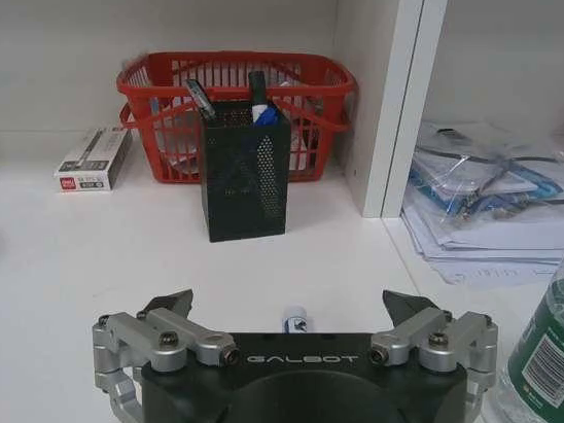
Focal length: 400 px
measured depth of the spot at pixel (69,81): 543 mm.
camera distance the red basket at (236,96) minus the spot at pixel (56,414): 155 mm.
the blue pen at (295,320) distance from viewpoint: 273 mm.
shallower of the spot at pixel (270,24) and the spot at pixel (416,121): The spot at pixel (416,121).
Euclidean distance the red basket at (236,96) to the spot at pixel (60,266): 216 mm.
d(the spot at pixel (247,195), the blue pen at (295,320)): 122 mm.
the spot at pixel (270,24) to the spot at pixel (238,248) dist: 325 mm.
viewer distance to the spot at pixel (238,248): 362 mm.
